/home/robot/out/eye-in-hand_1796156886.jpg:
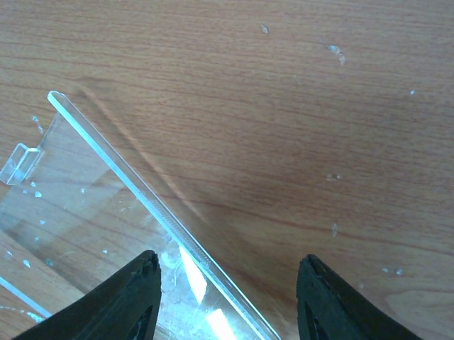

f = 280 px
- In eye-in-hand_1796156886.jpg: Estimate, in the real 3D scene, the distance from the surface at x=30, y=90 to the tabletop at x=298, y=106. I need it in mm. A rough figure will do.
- 126 mm.
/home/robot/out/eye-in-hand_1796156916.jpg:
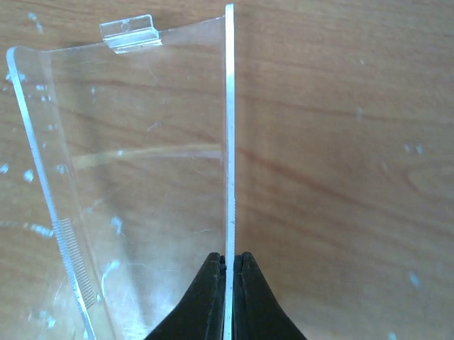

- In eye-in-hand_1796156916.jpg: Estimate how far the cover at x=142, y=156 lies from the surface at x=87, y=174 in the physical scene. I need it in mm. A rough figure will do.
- 25 mm.
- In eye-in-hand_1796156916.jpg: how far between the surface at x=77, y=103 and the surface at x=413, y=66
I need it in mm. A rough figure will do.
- 133 mm.
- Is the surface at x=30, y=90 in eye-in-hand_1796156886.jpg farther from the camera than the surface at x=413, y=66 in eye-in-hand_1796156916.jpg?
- Yes.
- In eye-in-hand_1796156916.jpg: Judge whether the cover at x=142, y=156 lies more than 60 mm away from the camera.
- Yes.
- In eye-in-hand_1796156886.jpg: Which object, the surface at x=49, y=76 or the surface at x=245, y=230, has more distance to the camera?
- The surface at x=49, y=76.
